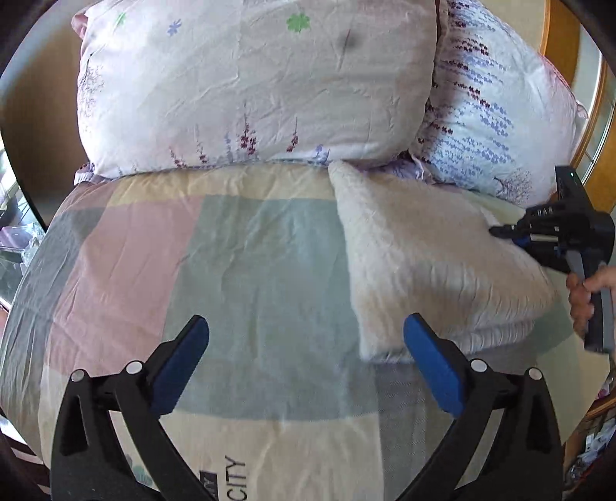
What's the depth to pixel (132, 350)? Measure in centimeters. approximately 14.7cm
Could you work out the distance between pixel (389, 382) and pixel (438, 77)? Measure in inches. approximately 16.4in
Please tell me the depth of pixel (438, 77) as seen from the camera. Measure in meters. approximately 0.252m
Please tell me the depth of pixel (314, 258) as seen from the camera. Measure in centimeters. approximately 22.5cm
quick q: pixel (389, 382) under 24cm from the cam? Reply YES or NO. YES
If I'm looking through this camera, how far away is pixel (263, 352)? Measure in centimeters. approximately 16.5cm
